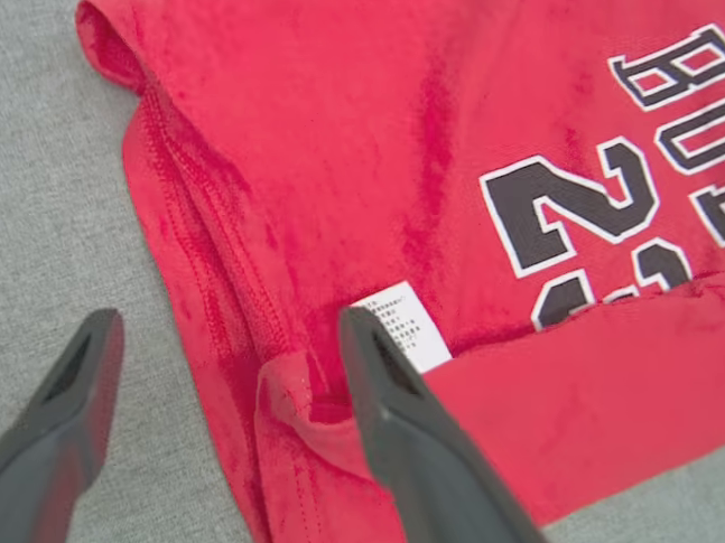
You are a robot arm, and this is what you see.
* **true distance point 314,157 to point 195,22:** 0.07 metres.
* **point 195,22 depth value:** 0.19 metres.
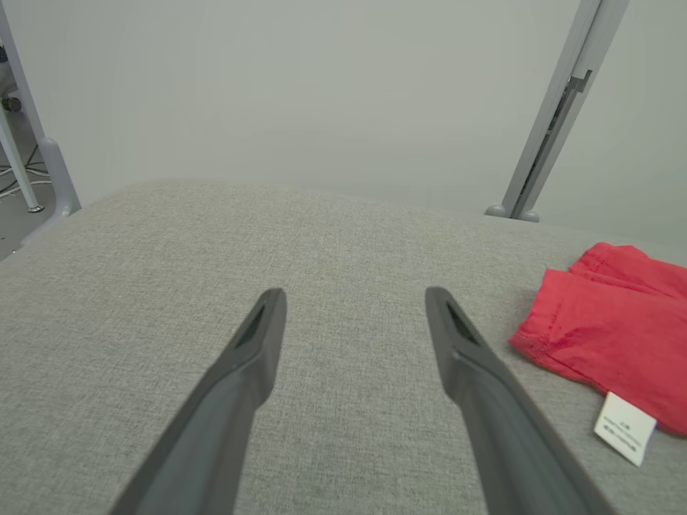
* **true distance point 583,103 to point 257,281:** 0.65 metres.
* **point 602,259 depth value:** 0.28 metres.
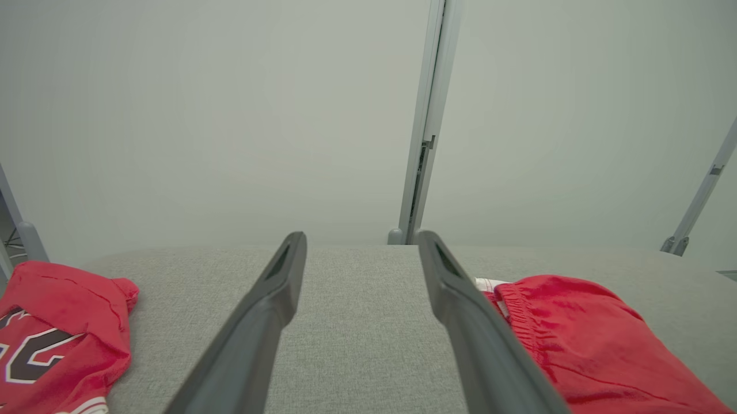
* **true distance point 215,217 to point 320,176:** 0.29 metres.
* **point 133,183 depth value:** 0.65 metres.
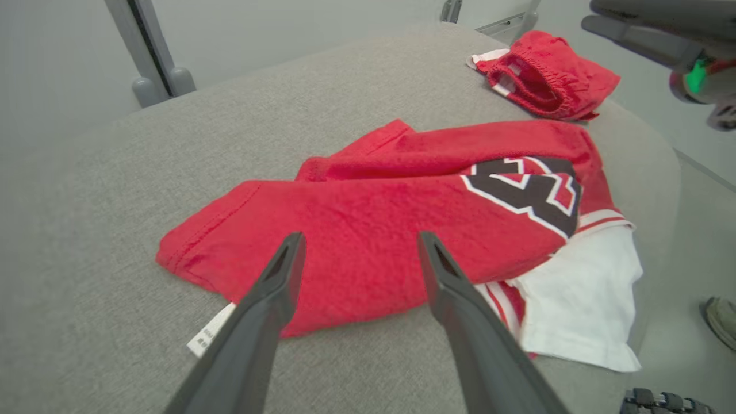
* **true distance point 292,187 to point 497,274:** 0.14 metres.
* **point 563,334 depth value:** 0.18 metres.
